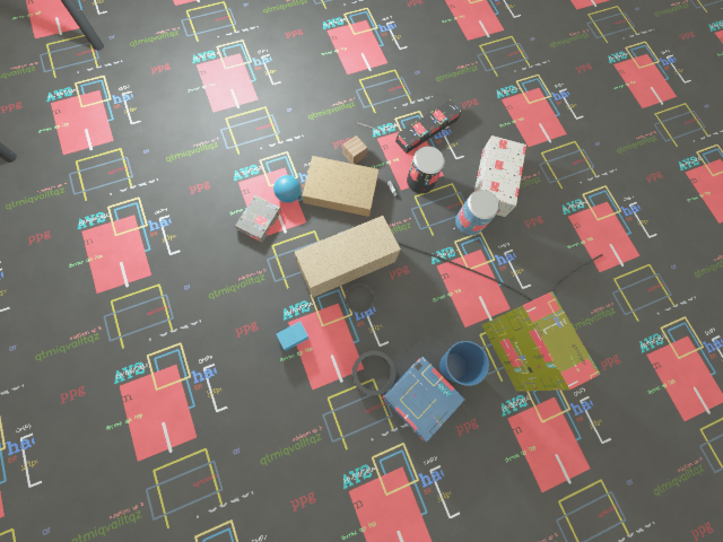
(1) what is distance of the ball at <287, 189> to the camera
[cm] Roughly is fine.
Solution: 99 cm
(2) How far is point <556, 67> from where the picture was taken in cm? Roughly is fine.
Solution: 123 cm
(3) Can you measure the ball at <287, 189> to point <449, 254> in cm? Roughly is fine.
Solution: 42 cm
(4) Compute the depth of point <478, 185> in camera coordinates. [cm] Roughly is fine.
Solution: 106 cm
(5) Does the camera see the box at <347, 255> from a shorter distance than point <399, 146>? Answer yes or no.
Solution: Yes
(6) Give me the range from the camera to the block at <355, 150>. [cm] Roughly is fine.
Solution: 106 cm
(7) From the camera, how far is point <449, 254> in cm? Roughly is fine.
Solution: 104 cm
